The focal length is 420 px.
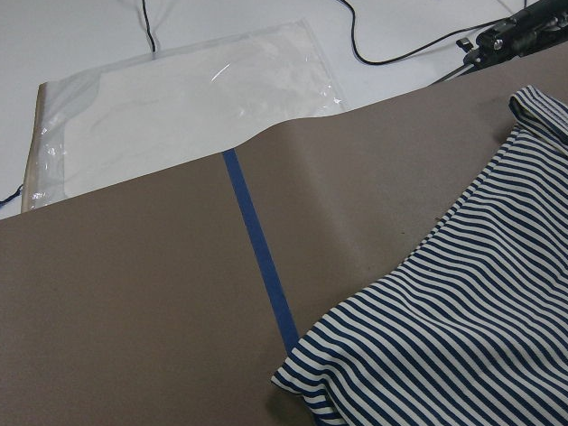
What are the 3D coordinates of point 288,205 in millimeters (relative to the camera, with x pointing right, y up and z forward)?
(3, 6, 305)

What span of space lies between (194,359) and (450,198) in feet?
0.67

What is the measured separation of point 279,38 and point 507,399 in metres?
0.50

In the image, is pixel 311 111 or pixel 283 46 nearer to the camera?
pixel 311 111

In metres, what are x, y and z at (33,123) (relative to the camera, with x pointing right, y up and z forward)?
(-0.315, 0.113, 0.527)

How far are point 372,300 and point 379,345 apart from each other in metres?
0.03

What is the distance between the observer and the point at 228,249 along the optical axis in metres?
0.29

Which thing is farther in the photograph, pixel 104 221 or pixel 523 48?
pixel 523 48

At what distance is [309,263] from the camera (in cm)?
28.1

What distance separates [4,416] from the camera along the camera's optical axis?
0.25 meters

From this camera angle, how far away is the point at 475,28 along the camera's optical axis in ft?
1.79

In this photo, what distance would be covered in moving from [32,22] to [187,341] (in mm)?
629

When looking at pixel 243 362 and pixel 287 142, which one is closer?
pixel 243 362

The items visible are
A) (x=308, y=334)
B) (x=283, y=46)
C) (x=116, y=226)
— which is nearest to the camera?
(x=308, y=334)

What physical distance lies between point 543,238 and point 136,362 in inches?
10.60

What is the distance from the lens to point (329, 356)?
228 millimetres

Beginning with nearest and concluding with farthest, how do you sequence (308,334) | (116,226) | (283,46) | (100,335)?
(308,334) < (100,335) < (116,226) < (283,46)

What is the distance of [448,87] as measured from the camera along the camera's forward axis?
1.149 feet

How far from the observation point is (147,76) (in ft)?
1.81

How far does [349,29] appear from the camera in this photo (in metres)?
0.57

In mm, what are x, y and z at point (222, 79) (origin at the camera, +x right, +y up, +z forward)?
(-78, 170, 536)

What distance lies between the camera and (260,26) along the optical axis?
1.925 ft

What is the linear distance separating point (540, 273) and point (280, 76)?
1.241 feet
